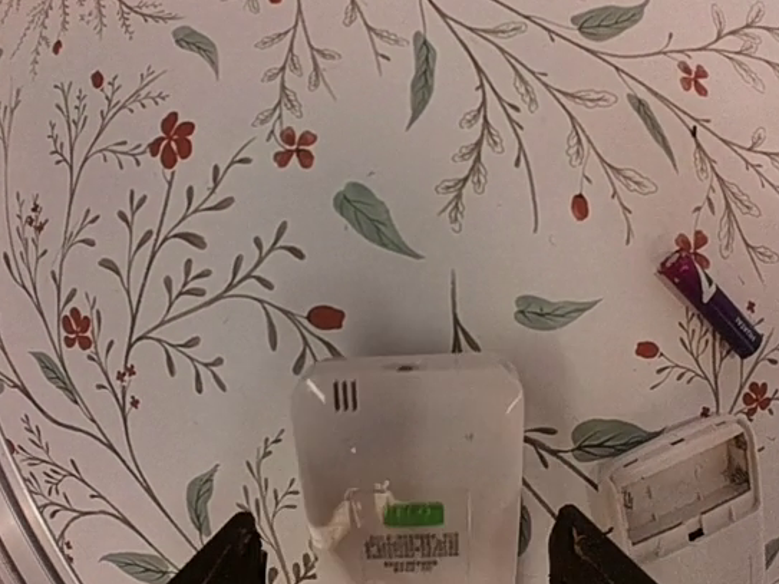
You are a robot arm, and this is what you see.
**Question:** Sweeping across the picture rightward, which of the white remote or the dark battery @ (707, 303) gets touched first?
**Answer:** the white remote

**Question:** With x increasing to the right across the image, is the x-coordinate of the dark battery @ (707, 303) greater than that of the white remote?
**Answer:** yes

